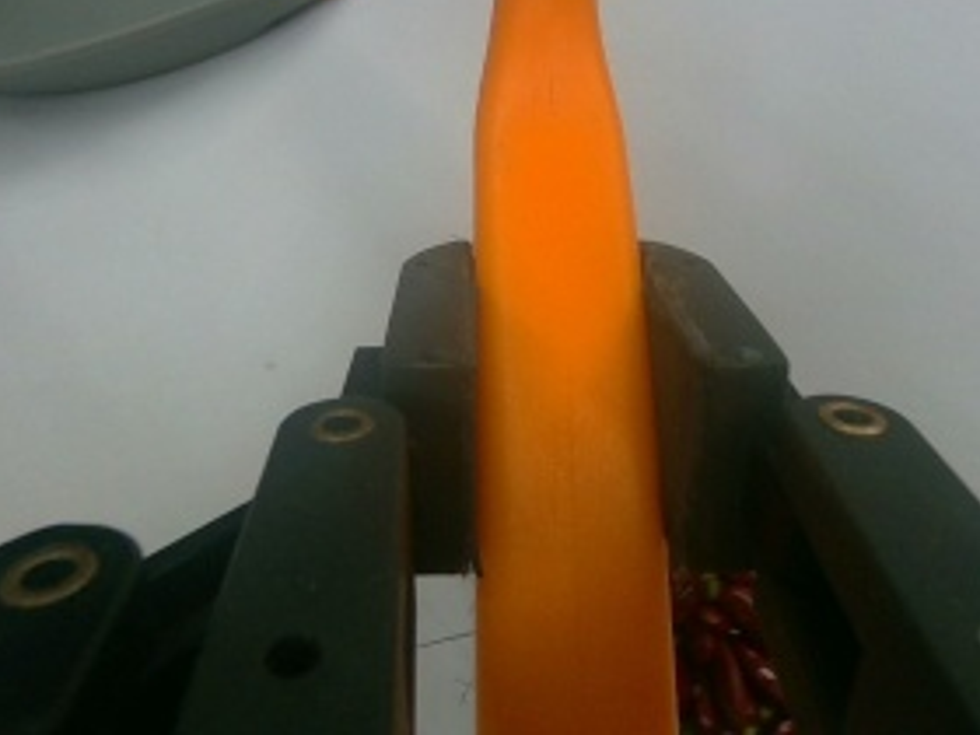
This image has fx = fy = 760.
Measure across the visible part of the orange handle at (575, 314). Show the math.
Real size ≈ 1.9 cm
Edges: (481, 314), (642, 314)
Size in pixels = 642 - 481 = 161 px
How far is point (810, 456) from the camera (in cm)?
6.8
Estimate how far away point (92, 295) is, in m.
0.21
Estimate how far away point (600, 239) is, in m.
0.09
